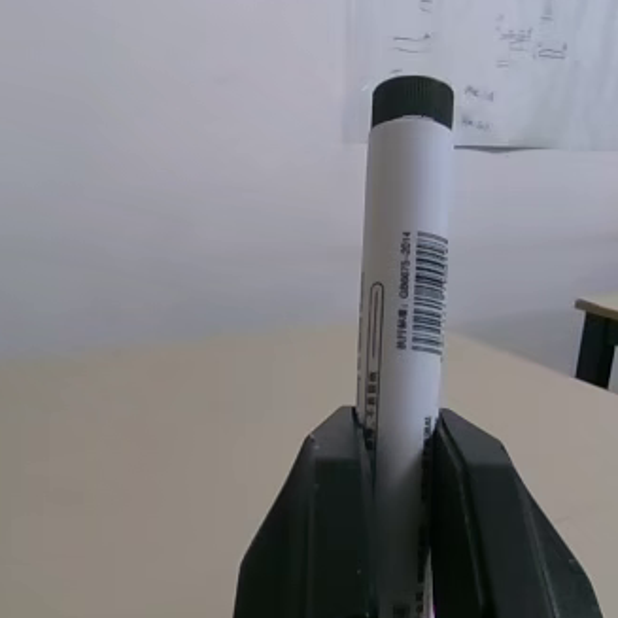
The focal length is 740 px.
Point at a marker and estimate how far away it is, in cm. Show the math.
Position in the image: (409, 189)
Edge pixels: (358, 409), (437, 412)
Size in pixels = sqrt((437 - 358)**2 + (412 - 409)**2) = 79 px
Physical size ~ 1.3 cm
Distance from the camera = focal length * physical size / size in pixels = 740 * 1.3 / 79 = 12.2 cm
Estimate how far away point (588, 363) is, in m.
1.160
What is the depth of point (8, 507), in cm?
51.1
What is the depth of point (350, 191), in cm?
105.7
